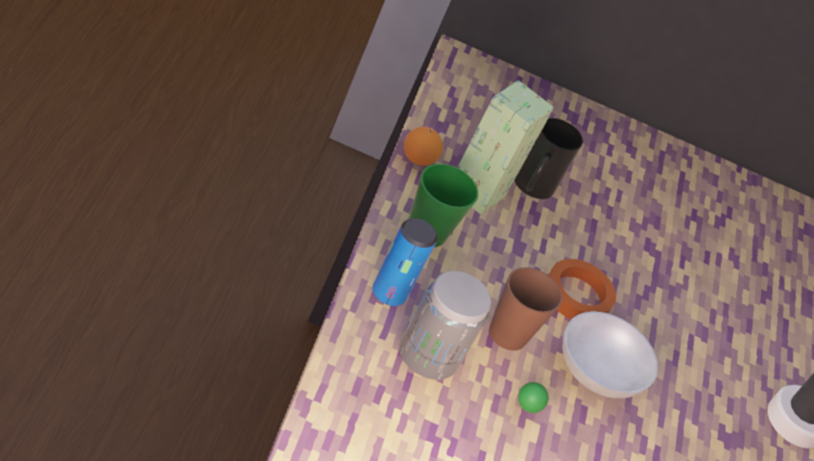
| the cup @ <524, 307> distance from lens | 6.2 feet |
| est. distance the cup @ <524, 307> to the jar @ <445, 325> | 0.5 feet |
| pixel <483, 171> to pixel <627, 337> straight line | 1.1 feet |
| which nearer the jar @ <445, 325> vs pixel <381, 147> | the jar @ <445, 325> |
